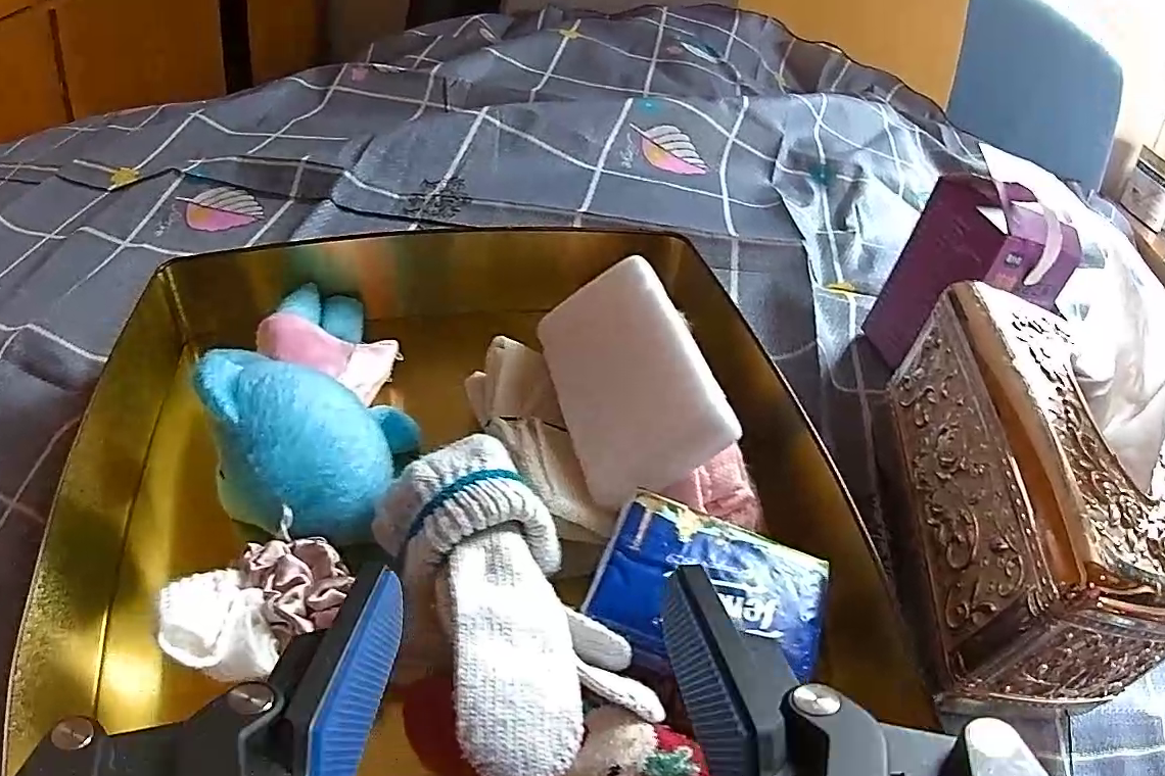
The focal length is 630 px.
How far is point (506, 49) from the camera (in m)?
0.611
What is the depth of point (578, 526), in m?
0.209
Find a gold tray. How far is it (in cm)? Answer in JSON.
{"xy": [138, 519], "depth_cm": 23.0}
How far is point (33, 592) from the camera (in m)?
0.149
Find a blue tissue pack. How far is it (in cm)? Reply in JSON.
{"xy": [775, 588], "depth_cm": 17.9}
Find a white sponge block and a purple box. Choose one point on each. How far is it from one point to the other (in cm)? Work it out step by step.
White sponge block: at (644, 408), depth ≈ 22.1 cm
Purple box: at (990, 233), depth ≈ 25.3 cm
Gap in the image plane ≈ 22.0 cm
Depth gap = 25.3 − 22.1 = 3.2 cm
Distance = √(gap in the image plane² + depth gap²) = √(22.0² + 3.2²) = 22.2 cm
